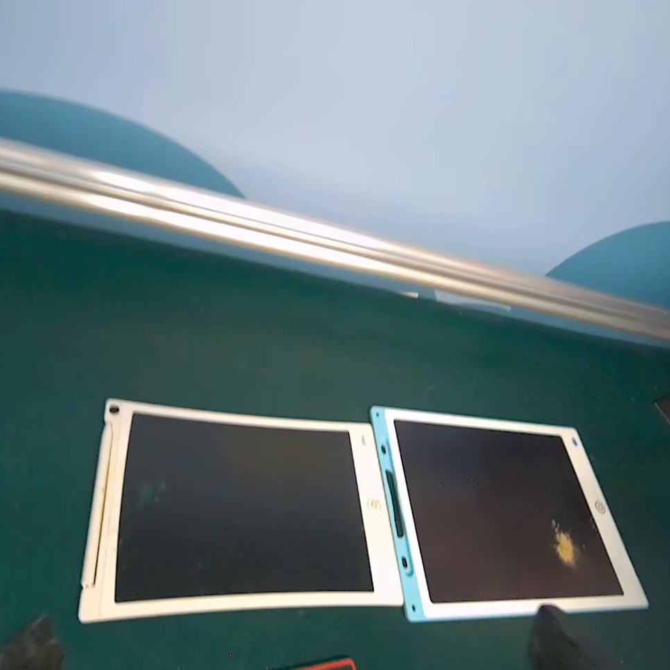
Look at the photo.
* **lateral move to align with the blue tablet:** 0.206 m to the right
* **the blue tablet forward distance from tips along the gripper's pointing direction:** 0.279 m
